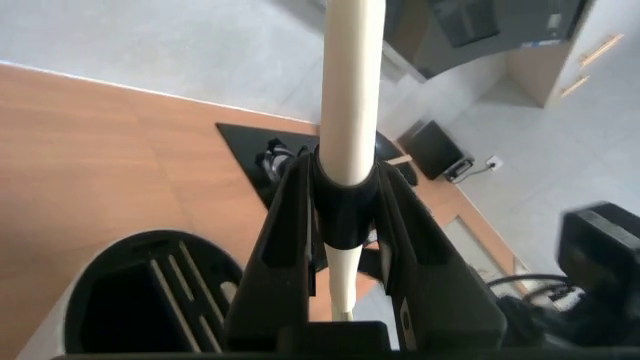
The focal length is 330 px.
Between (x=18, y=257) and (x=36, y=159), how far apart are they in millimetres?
145

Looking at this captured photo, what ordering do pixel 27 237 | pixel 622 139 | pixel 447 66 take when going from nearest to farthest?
pixel 27 237, pixel 447 66, pixel 622 139

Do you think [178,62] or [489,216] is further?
[489,216]

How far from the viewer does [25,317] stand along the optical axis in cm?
31.3

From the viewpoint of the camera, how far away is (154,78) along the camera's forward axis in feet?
2.208

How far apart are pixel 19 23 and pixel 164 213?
355 millimetres

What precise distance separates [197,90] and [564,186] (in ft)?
5.861

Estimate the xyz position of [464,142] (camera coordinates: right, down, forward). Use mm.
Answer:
(843, -239, 1882)

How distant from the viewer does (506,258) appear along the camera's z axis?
1.526 meters

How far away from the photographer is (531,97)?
1.698 meters

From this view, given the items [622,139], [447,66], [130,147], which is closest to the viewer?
[130,147]

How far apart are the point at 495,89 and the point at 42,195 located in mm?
2019

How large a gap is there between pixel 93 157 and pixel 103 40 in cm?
23.4

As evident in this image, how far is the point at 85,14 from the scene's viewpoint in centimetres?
51.6

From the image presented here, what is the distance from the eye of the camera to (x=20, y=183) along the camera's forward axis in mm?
385

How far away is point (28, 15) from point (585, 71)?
1.854 meters

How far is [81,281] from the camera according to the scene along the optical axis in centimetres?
19.1

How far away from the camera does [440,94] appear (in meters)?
1.489

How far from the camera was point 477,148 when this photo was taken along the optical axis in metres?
1.851

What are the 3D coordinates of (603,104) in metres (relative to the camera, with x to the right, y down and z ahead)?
(1.383, -0.384, 1.551)

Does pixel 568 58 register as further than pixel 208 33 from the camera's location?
Yes

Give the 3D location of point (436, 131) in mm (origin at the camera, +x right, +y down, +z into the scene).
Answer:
(600, -268, 1668)

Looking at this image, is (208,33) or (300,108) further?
(300,108)
